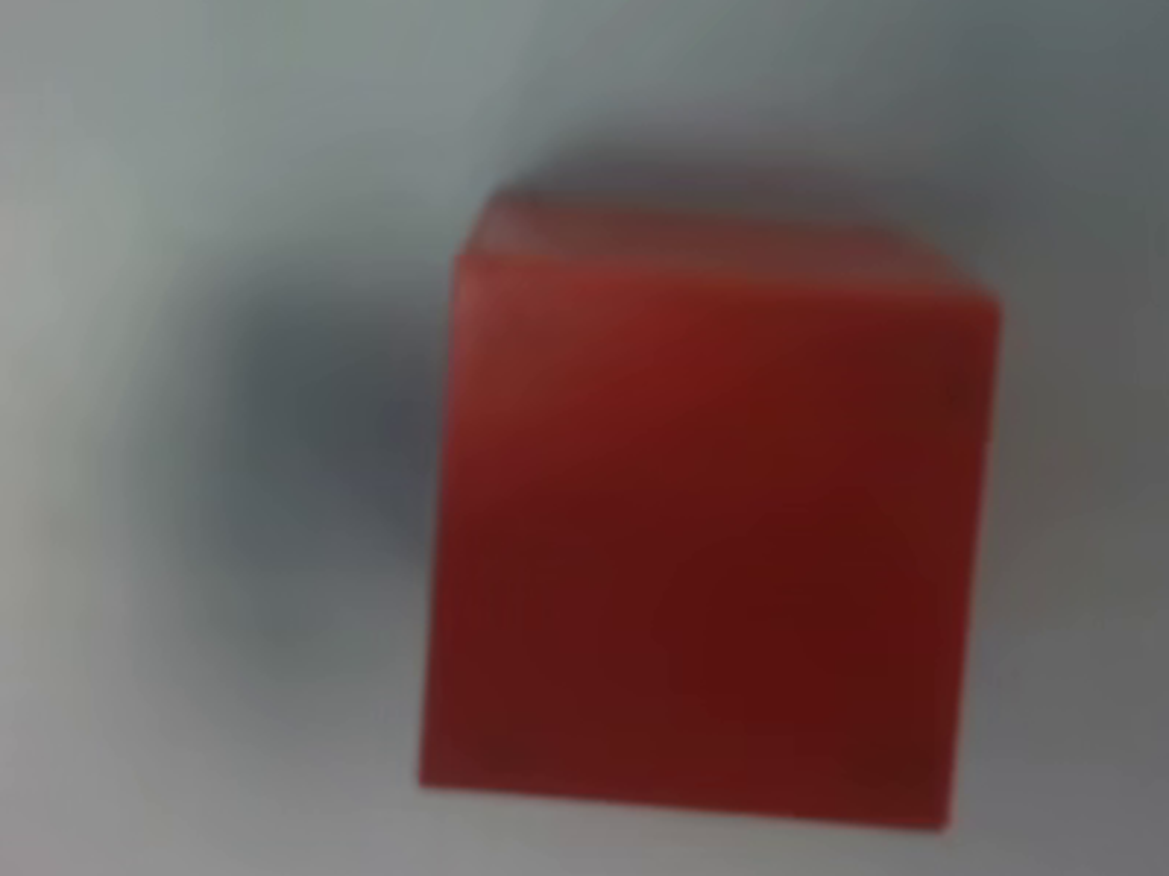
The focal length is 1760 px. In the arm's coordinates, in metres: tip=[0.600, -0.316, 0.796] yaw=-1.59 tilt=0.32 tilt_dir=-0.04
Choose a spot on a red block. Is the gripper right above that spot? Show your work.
Red block: pixel (707, 505)
Where the gripper would land: (613, 613)
Error right in the image ≈ 0.008 m
Error up in the image ≈ 0.008 m
Image right, in the arm's axes = (cos(yaw), sin(yaw)) = (cos(-1.59), sin(-1.59)) = (-0.019, -1.000)
Image up, in the arm's axes = (-sin(yaw), cos(yaw)) = (1.000, -0.019)
Move = error right × image right + error up × image up = 0.008 × (-0.019, -1.000) + 0.008 × (1.000, -0.019) = (0.008, -0.008) m
Goal = tip + move = (0.600, -0.316) + (0.008, -0.008) = (0.608, -0.324) m
Length of the move = √(0.008² + (-0.008)²) = 0.011 m
Lined up (within 0.02 m)? 0.011 < 0.02, so yes
